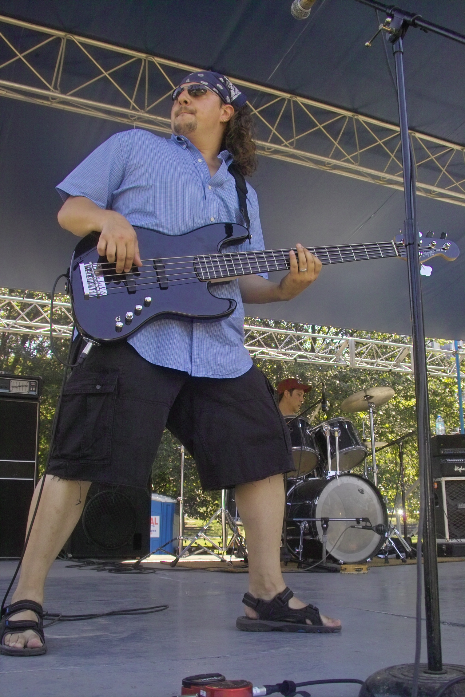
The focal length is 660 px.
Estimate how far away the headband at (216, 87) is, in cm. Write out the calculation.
Edges: (187, 75), (247, 100)
Actual span ≈ 21.0 cm
Span in the image = √((247 - 187)² + (100 - 75)²) = 65 px
Depth = focal length × actual span / span in the image = 660 × 21.0 / 65 = 213.2 cm
